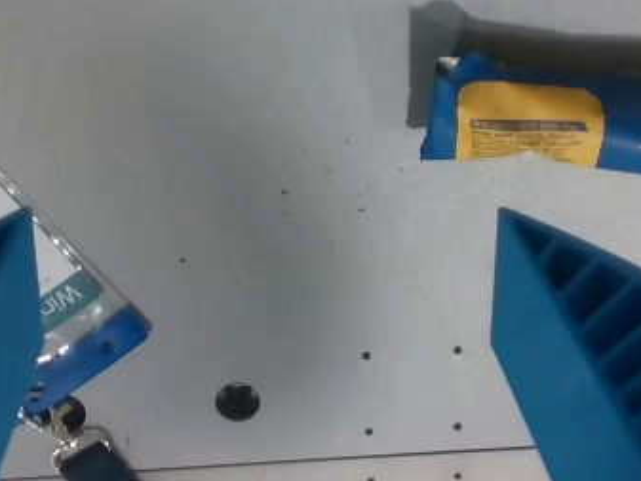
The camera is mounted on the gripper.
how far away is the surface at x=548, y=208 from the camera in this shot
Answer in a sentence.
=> From where the picture was taken, the surface at x=548, y=208 is about 432 mm away.
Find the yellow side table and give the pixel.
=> No yellow side table in view, so I can't say.
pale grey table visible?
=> yep
